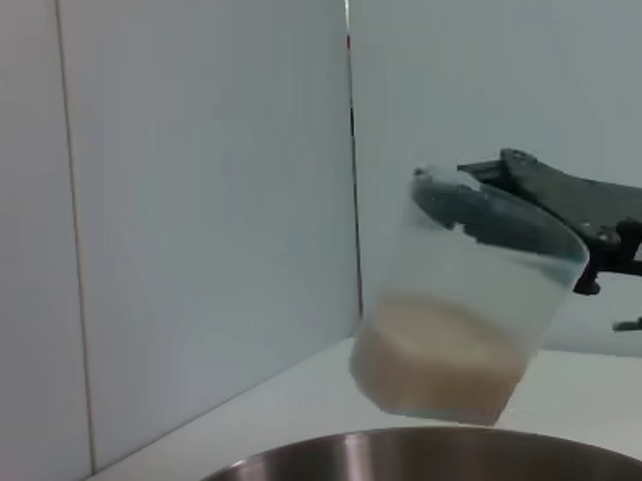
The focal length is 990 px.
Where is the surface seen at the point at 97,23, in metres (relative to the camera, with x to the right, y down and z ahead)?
(-0.148, -0.144, 0.659)

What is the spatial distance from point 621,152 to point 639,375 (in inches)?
7.49

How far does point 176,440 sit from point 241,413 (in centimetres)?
6.7

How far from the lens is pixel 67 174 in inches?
25.28

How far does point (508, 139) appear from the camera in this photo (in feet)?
2.99

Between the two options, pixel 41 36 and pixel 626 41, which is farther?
pixel 626 41

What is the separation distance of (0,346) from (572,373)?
18.40 inches

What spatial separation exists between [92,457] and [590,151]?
1.615ft

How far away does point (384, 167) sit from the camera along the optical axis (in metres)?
0.98

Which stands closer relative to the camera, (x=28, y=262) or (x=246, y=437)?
(x=28, y=262)

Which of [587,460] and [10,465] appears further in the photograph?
[10,465]

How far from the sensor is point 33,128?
614 millimetres

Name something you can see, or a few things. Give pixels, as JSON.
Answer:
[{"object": "cup", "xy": [464, 316]}, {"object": "rice", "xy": [439, 359]}]

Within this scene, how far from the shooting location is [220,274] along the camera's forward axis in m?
0.80

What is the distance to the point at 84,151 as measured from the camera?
2.148 ft

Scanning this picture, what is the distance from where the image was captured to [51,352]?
63.9cm

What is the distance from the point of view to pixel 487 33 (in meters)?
0.90

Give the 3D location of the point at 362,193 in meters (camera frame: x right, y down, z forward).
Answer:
(0.042, -0.047, 0.993)
